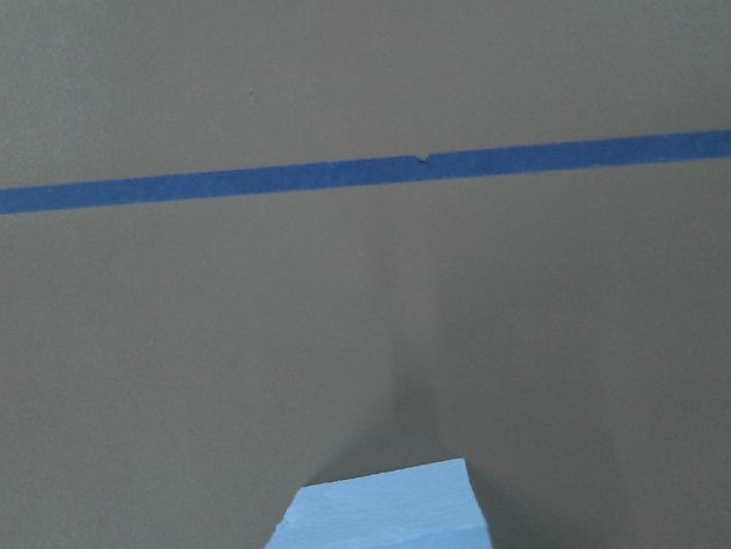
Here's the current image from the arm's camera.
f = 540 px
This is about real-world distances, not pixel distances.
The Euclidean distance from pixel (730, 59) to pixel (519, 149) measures 8 centimeters.
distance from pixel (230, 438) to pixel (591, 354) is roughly 13 centimeters
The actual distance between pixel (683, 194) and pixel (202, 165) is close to 17 centimeters.
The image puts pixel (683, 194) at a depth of 19 centimeters.
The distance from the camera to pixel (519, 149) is 19 centimeters.
